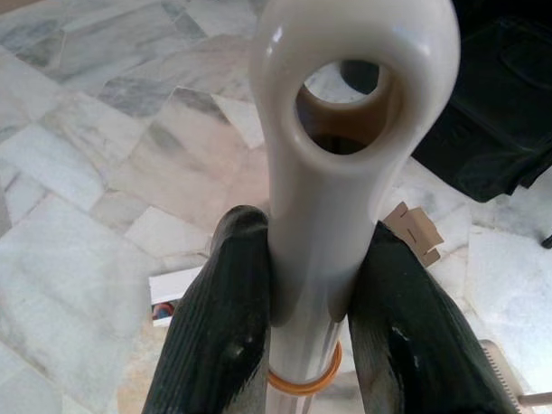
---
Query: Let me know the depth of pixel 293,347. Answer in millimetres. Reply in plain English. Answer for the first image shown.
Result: Measured from the camera, pixel 293,347 is 95 mm away.
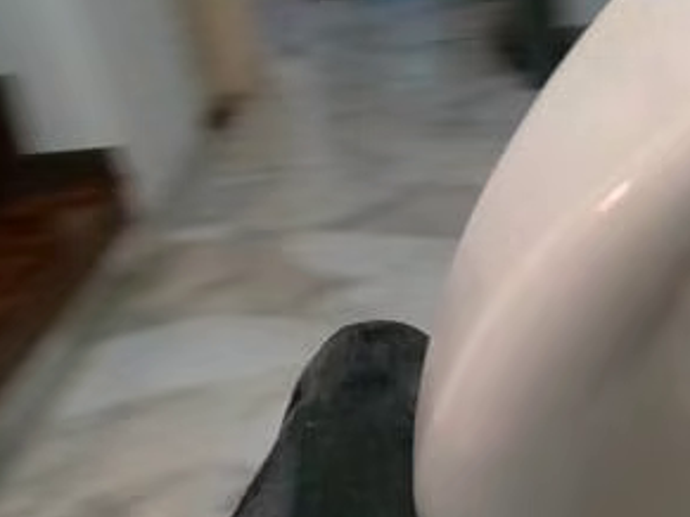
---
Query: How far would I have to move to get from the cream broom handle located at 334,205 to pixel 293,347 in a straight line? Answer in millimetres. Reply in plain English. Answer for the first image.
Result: The segment joining the cream broom handle located at 334,205 and pixel 293,347 has a length of 50 mm.
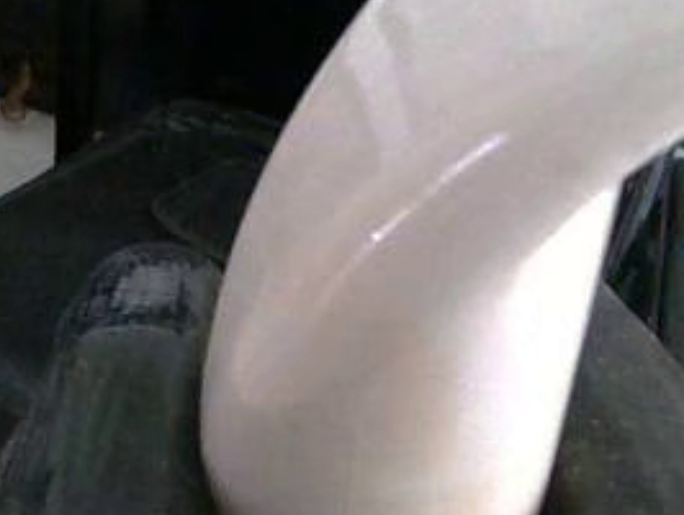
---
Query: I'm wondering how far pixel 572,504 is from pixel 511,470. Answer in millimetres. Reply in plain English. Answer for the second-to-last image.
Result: A string stretched from pixel 511,470 to pixel 572,504 would measure 4 mm.
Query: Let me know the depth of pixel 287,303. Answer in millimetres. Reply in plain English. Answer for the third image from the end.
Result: By my estimate, pixel 287,303 is 81 mm from the camera.
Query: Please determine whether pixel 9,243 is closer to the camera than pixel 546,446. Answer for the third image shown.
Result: No
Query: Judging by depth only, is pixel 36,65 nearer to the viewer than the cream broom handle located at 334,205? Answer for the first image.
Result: No
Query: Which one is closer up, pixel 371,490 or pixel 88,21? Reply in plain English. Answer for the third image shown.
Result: Between pixel 371,490 and pixel 88,21, the one closer to the camera is pixel 371,490.
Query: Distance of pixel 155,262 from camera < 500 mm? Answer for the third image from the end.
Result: No
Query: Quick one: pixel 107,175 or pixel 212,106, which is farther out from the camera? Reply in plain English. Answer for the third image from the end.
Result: Between pixel 212,106 and pixel 107,175, the object deeper in the scene is pixel 212,106.
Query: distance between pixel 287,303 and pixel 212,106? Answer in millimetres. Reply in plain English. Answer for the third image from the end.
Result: Going straight from pixel 287,303 to pixel 212,106 covers 1065 mm.
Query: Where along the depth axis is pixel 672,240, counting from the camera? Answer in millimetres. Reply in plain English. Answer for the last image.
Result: The estimated depth of pixel 672,240 from the camera is 758 mm.
